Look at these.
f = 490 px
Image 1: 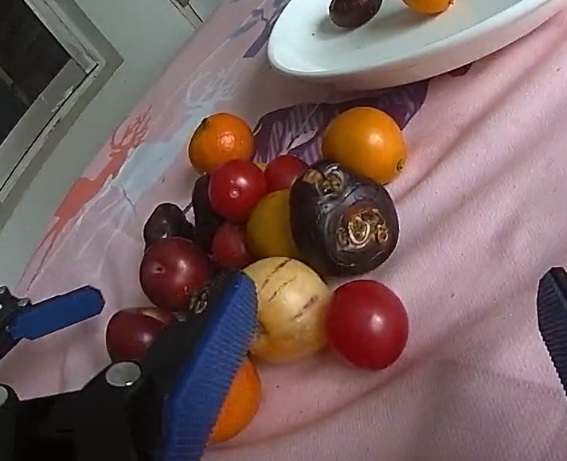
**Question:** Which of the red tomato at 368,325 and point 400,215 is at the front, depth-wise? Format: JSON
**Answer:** {"value": "red tomato at 368,325"}

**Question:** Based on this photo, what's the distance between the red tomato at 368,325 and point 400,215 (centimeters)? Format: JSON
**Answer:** {"value_cm": 6.6}

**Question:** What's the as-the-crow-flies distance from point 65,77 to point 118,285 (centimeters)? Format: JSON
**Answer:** {"value_cm": 128.7}

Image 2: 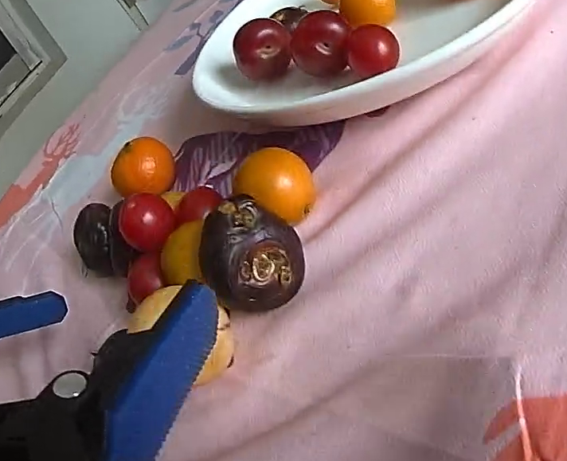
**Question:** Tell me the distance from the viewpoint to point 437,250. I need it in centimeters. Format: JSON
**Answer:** {"value_cm": 17.8}

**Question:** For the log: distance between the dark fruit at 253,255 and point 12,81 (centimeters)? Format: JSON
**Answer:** {"value_cm": 146.2}

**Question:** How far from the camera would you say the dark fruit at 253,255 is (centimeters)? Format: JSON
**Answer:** {"value_cm": 18.8}

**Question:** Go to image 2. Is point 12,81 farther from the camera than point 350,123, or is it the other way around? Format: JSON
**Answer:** {"value": "point 12,81"}

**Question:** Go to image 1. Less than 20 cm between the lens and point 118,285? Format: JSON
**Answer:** {"value": false}

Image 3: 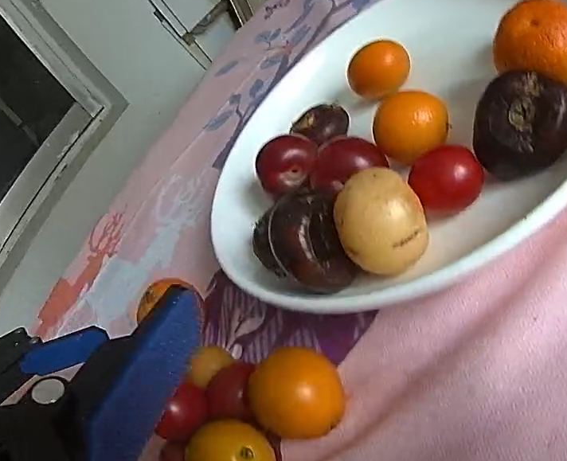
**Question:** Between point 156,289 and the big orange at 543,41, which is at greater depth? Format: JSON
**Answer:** {"value": "point 156,289"}

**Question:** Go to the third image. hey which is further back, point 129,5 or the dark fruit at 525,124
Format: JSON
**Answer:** {"value": "point 129,5"}

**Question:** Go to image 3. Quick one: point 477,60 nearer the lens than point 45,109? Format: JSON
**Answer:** {"value": true}

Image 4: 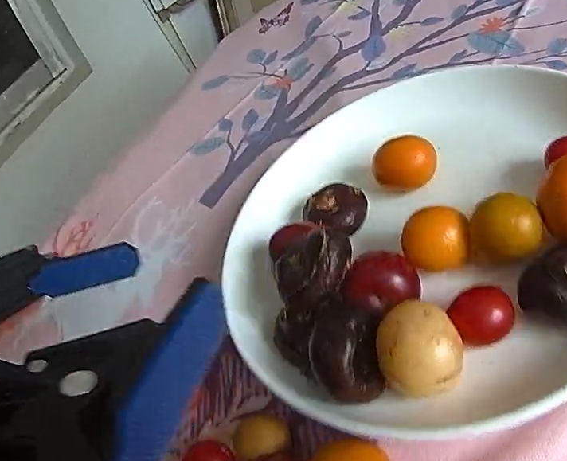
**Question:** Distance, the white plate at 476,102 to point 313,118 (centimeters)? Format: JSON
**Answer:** {"value_cm": 16.2}

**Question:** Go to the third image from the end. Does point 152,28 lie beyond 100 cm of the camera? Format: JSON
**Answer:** {"value": false}

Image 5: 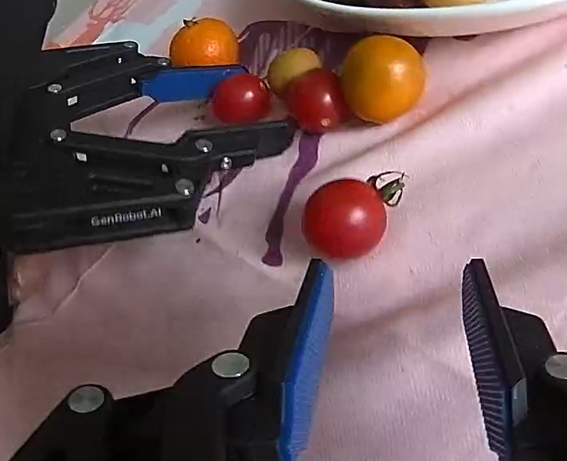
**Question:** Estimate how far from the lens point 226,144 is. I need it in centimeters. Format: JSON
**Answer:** {"value_cm": 20.9}

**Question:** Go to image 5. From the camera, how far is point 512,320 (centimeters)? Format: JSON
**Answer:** {"value_cm": 8.6}

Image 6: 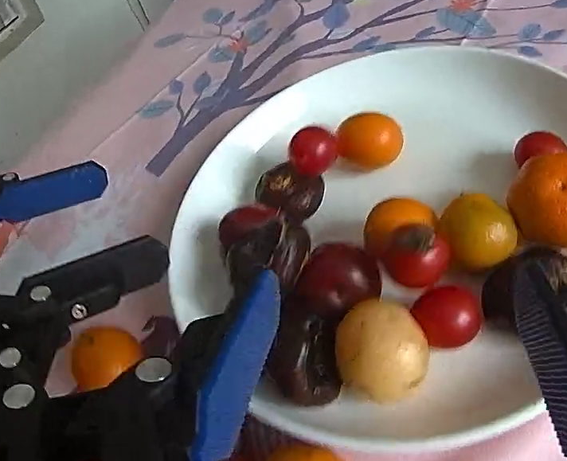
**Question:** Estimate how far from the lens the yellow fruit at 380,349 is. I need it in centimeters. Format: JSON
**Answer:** {"value_cm": 18.2}

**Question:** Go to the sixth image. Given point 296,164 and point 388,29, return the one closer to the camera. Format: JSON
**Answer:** {"value": "point 296,164"}

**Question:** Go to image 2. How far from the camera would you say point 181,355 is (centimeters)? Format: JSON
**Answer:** {"value_cm": 10.4}

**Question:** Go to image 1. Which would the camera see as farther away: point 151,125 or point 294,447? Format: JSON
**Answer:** {"value": "point 151,125"}

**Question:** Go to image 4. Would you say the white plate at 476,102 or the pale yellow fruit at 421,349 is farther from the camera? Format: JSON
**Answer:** {"value": "white plate"}

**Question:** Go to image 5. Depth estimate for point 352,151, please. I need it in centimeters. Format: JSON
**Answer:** {"value_cm": 21.3}

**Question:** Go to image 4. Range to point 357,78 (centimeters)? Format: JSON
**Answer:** {"value_cm": 44.0}

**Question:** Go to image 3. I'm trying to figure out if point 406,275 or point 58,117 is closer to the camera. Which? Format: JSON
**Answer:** {"value": "point 406,275"}

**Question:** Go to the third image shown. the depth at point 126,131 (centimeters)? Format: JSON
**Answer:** {"value_cm": 141.3}

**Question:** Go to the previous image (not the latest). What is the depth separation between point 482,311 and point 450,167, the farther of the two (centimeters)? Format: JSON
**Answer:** {"value_cm": 9.4}

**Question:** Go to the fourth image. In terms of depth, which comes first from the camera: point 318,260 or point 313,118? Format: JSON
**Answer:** {"value": "point 318,260"}

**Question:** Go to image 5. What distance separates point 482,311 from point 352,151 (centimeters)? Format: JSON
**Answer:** {"value_cm": 13.4}

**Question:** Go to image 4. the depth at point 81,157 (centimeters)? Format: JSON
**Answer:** {"value_cm": 133.7}

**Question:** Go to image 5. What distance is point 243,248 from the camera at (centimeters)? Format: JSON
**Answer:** {"value_cm": 21.1}

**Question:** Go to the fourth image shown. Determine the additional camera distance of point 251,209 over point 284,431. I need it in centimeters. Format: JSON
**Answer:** {"value_cm": 9.2}

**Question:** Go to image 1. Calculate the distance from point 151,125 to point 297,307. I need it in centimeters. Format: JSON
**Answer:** {"value_cm": 38.6}

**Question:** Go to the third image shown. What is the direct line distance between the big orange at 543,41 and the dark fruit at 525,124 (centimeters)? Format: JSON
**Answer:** {"value_cm": 4.0}

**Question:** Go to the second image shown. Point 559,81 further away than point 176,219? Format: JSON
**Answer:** {"value": false}

